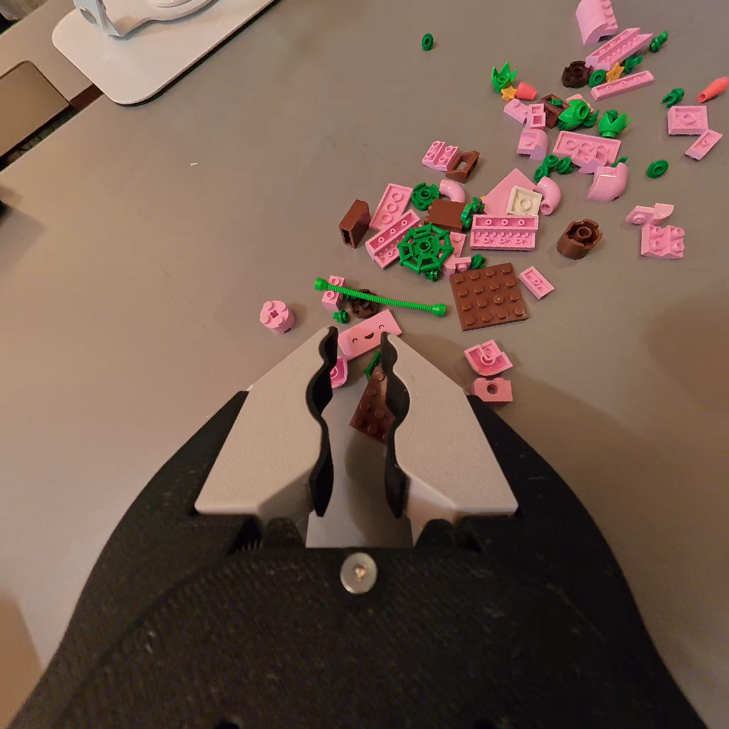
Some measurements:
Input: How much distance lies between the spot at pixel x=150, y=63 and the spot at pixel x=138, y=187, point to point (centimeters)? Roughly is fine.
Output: about 12 cm
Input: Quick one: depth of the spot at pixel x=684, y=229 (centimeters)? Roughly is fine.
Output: about 15 cm
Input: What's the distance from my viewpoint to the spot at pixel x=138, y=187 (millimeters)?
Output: about 218 mm
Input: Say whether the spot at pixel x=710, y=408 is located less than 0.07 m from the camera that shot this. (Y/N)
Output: N
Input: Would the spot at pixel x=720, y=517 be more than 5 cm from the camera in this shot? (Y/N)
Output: Y
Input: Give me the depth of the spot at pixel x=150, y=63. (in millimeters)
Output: about 248 mm
